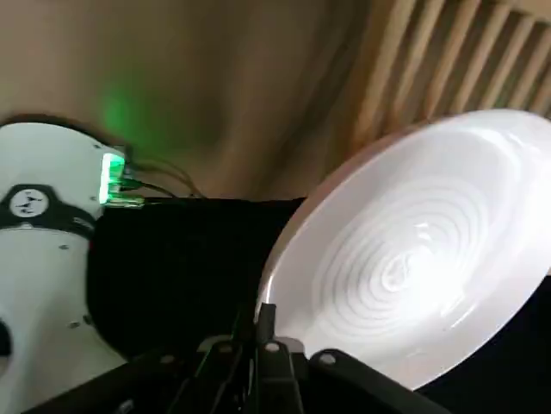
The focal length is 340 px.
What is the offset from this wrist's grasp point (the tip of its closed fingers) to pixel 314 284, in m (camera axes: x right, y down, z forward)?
(0.027, -0.014, 0.013)

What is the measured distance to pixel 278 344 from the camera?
11.0cm

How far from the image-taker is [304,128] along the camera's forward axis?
53.6 centimetres

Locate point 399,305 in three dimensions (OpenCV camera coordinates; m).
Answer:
(0.076, 0.059, 0.208)

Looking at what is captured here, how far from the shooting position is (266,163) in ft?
2.031

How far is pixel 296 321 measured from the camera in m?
0.171

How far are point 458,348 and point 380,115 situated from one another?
16.4cm

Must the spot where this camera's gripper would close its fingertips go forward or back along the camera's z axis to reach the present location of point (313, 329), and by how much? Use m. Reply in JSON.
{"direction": "forward", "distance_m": 0.027}

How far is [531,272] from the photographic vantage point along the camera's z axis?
0.681 ft

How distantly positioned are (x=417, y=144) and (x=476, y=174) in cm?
5.7

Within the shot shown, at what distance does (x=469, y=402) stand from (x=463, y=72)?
0.844ft

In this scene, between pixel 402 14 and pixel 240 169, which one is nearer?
pixel 402 14

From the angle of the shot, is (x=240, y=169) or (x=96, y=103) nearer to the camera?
(x=96, y=103)

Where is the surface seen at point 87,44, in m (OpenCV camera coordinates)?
(-0.200, -0.177, 0.350)

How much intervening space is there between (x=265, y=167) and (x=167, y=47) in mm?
304

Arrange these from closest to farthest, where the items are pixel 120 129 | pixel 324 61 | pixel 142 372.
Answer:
pixel 142 372, pixel 324 61, pixel 120 129

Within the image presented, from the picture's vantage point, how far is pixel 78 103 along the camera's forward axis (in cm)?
42.6

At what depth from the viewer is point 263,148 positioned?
57.3 cm

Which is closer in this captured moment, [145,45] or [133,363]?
[133,363]

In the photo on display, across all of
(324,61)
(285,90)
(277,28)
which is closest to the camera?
(277,28)

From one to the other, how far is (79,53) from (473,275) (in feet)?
1.402

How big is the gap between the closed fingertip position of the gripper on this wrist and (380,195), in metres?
0.081

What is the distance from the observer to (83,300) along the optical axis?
42.5cm

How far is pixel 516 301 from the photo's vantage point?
213 millimetres

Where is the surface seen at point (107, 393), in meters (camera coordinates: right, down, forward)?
(-0.044, 0.047, 0.086)

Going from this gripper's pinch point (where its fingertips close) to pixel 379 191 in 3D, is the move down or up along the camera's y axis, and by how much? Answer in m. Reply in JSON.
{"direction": "up", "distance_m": 0.060}

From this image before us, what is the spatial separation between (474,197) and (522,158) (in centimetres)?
2.9
